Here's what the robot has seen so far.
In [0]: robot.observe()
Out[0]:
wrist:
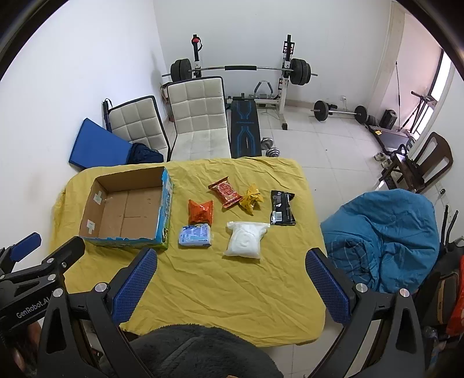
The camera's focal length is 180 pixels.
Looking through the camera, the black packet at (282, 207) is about 0.586m away.
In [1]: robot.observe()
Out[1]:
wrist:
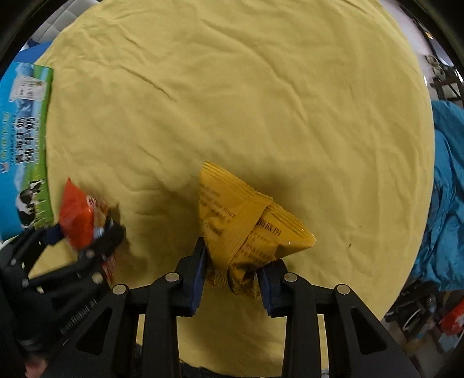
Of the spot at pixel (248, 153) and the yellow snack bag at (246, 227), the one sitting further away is the spot at pixel (248, 153).
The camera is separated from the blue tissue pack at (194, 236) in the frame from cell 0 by 0.533m.
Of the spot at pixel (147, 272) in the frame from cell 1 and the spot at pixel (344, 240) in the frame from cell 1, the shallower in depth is the spot at pixel (344, 240) in the frame from cell 1.
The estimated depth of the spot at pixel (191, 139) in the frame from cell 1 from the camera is 0.110m.
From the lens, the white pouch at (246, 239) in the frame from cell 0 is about 0.499m away.
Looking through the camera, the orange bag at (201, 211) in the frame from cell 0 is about 0.576m away.
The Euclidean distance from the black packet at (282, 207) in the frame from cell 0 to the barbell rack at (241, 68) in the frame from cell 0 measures 1.682m.
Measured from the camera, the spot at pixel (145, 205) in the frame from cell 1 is 0.125m away.
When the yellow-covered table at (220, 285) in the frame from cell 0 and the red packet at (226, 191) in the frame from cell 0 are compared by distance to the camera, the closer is the yellow-covered table.
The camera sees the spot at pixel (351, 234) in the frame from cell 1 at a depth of 0.104m.
